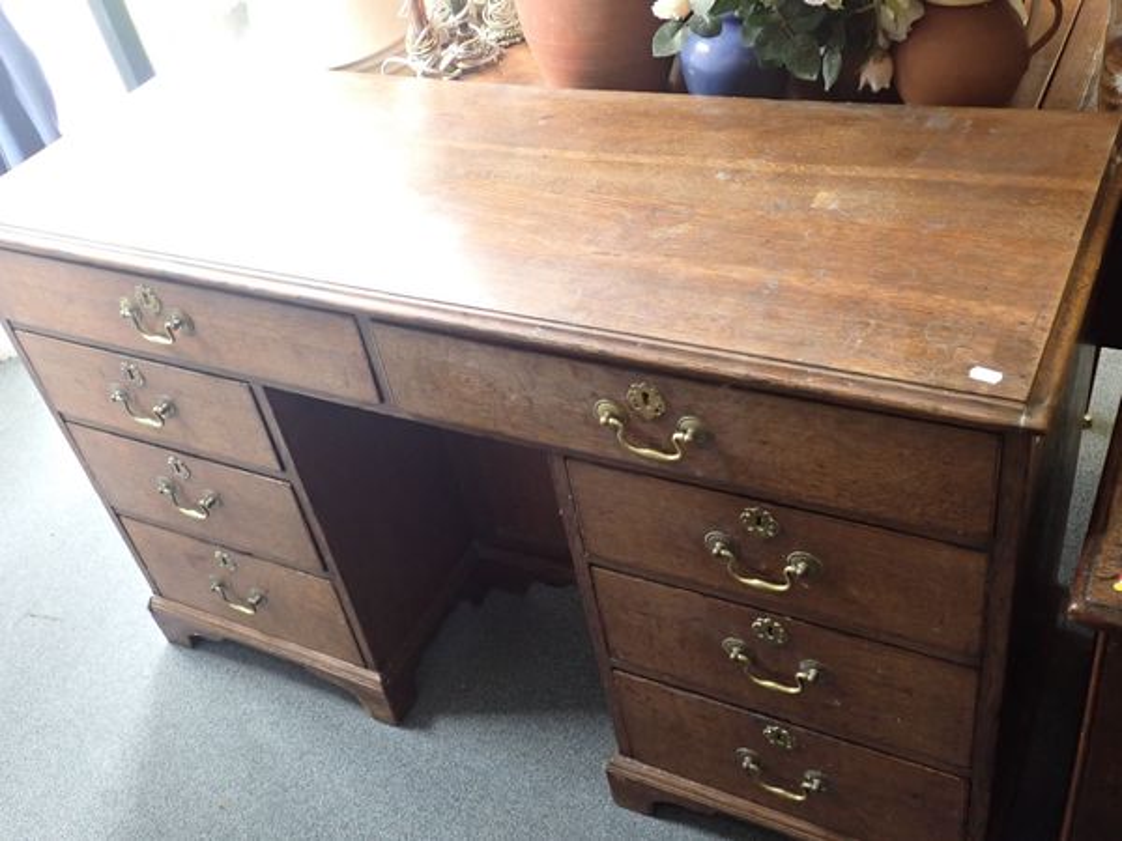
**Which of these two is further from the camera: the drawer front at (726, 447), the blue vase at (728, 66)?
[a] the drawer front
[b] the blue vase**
b

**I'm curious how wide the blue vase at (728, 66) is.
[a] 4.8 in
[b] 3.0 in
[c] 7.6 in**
a

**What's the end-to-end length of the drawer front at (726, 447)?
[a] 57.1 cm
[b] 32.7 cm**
a

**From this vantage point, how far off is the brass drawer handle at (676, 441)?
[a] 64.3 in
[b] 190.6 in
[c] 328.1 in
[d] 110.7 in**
a

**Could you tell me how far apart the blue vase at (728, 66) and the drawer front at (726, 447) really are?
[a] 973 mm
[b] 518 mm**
b

